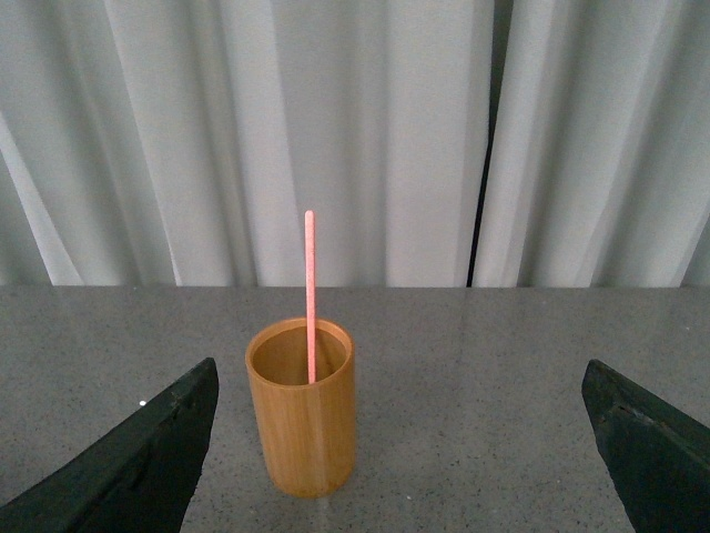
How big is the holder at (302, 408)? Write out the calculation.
Actual span ≈ 14.6 cm
Edge pixels: (298, 318), (304, 496)
Apparent span = √((304 - 298)² + (496 - 318)²) = 178 px
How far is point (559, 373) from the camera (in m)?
0.493
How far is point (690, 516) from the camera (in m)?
0.072
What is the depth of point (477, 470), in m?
0.387
